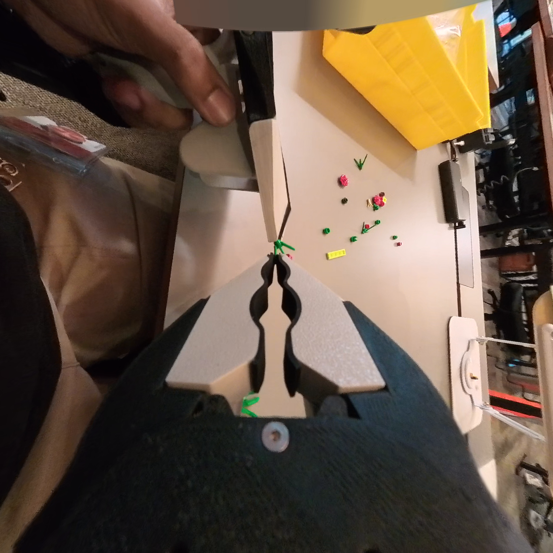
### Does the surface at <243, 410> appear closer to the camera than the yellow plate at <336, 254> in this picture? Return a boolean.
True

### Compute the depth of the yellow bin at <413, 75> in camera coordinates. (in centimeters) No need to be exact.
30

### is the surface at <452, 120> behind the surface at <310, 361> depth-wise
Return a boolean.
True

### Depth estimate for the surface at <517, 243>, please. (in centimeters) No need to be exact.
363

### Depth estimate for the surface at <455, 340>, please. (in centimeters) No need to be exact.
47

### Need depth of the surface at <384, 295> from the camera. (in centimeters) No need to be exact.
34

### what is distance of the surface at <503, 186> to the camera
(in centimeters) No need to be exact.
146

